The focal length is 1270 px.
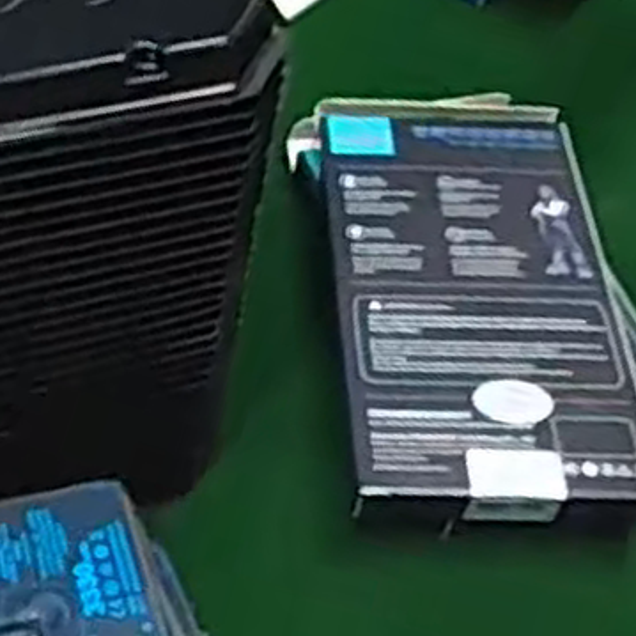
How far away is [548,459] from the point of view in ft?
1.327

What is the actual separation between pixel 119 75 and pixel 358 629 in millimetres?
202

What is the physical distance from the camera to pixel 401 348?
1.399 feet

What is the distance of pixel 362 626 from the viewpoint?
1.306ft

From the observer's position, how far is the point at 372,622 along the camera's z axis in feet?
1.308

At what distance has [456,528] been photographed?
0.415 meters

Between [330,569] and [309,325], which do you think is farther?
[309,325]

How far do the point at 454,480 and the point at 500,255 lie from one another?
95 mm

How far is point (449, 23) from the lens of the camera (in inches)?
23.16

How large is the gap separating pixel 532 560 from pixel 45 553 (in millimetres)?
160

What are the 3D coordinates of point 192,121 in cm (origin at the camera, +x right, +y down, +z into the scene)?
(-2.9, -4.5, 28.8)

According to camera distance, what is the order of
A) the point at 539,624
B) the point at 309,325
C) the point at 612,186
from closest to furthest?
1. the point at 539,624
2. the point at 309,325
3. the point at 612,186

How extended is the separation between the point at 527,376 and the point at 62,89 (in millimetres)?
209

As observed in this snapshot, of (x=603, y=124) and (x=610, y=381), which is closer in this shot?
(x=610, y=381)

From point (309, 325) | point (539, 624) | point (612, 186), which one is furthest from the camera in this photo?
point (612, 186)

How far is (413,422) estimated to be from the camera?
410mm

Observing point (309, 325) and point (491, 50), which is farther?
point (491, 50)

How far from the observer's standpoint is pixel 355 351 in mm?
419

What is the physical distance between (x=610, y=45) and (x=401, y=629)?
1.032ft

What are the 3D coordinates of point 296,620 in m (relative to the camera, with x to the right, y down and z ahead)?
(-0.007, 0.093, 0.398)

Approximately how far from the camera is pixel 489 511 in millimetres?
397

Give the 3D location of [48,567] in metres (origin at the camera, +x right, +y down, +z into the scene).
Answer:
(-0.072, 0.067, 0.335)

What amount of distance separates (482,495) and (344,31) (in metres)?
0.253
